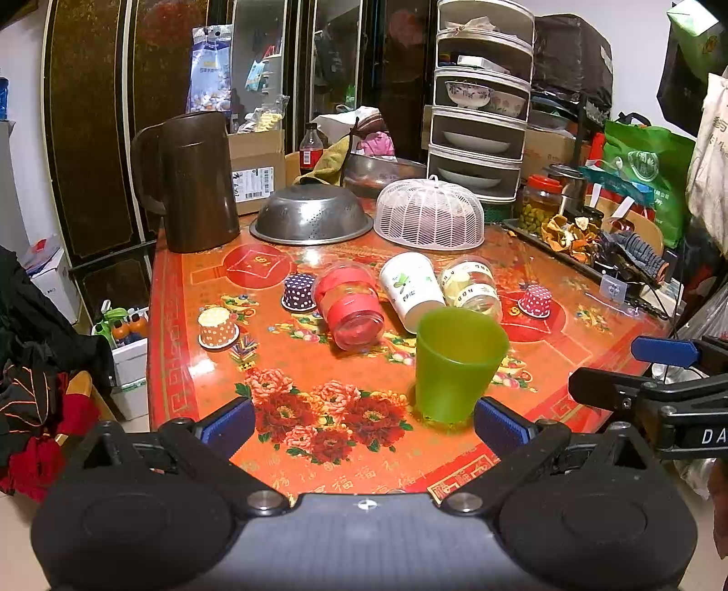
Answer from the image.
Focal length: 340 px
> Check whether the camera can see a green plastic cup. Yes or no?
Yes.
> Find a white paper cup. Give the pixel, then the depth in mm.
column 410, row 288, 367mm
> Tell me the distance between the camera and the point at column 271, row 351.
About 358mm.
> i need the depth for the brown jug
About 507mm.
